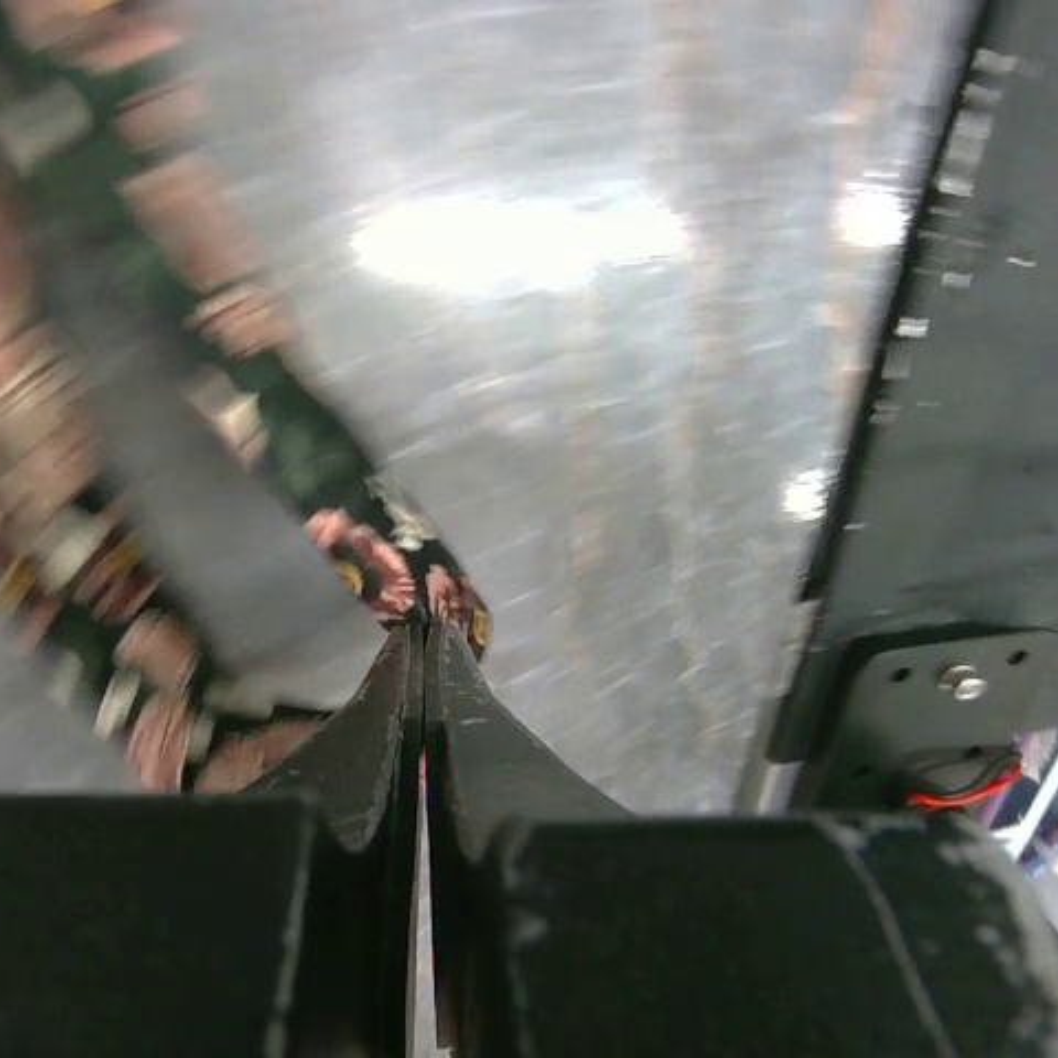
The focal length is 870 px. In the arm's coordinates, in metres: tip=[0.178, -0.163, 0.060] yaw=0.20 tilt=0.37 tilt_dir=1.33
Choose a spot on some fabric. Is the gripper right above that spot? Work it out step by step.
Fabric: at (49, 104)
Going straight down, the gripper lands at: (399, 531)
Error right in the picture: about -0.054 m
Error up in the picture: about 0.080 m
Picture right, in the arm's axes = (cos(yaw), sin(yaw)) = (cos(0.20), sin(0.20)) = (0.980, 0.199)
Picture up, in the arm's axes = (-sin(yaw), cos(yaw)) = (-0.199, 0.980)
Move = error right * picture right + error up * picture up = -0.054 * (0.980, 0.199) + 0.080 * (-0.199, 0.980) = (-0.069, 0.068) m
New position = tip + move = (0.178, -0.163) + (-0.069, 0.068) = (0.109, -0.095) m
Length of the move = sqrt((-0.069)^2 + 0.068^2) = 0.097 m
Lined up (within 0.02 m)? 0.097 >= 0.02, so no
